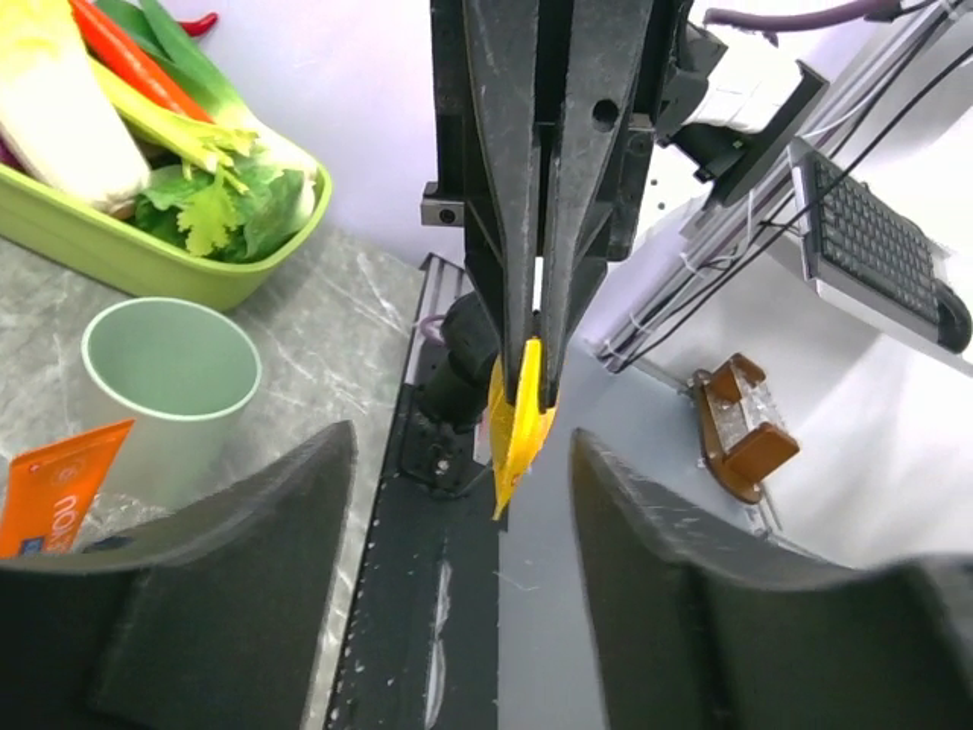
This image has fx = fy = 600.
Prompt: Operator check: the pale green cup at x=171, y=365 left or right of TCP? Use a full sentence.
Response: In this image, the pale green cup at x=171, y=365 sits on the gripper's left.

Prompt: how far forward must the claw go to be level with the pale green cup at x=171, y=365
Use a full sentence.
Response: The fingertips would come level with the pale green cup at x=171, y=365 after a forward move of 14.9 centimeters.

